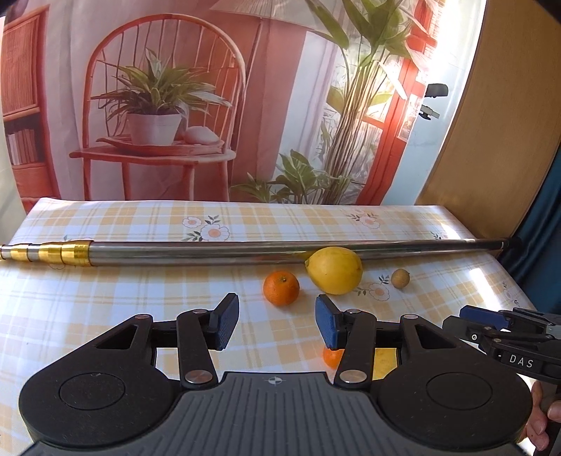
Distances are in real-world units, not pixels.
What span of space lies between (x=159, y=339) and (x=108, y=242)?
224 millimetres

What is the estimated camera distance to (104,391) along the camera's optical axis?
1.82 inches

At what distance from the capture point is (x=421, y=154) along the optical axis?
1.047 m

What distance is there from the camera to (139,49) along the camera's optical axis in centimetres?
41.7

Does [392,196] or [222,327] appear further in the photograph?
[392,196]

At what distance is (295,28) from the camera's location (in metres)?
0.458

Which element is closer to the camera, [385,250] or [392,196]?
[385,250]

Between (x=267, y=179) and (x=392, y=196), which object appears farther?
(x=392, y=196)

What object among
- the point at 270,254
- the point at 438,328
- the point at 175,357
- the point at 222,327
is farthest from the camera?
the point at 270,254

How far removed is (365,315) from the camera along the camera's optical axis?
0.099 meters

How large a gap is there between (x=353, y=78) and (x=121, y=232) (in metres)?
0.618

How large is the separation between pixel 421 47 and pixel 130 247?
81.8 cm

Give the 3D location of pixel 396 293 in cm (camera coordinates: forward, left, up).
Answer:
(32.0, -16.1, -7.4)

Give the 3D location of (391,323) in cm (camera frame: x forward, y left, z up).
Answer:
(9.5, -4.7, -3.5)

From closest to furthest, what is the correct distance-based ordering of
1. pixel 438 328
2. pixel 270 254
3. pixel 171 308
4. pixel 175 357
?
1. pixel 438 328
2. pixel 175 357
3. pixel 171 308
4. pixel 270 254

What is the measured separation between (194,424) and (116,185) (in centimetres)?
75.0

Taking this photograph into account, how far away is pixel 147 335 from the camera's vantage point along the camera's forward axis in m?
0.077

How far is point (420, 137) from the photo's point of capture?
0.989 m

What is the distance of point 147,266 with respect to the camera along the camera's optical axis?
27.4 cm

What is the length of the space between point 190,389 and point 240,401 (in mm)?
14

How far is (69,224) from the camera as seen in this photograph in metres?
0.296

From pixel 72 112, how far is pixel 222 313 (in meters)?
0.697

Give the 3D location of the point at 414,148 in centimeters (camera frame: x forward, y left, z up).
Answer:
(102.2, -63.2, 40.2)
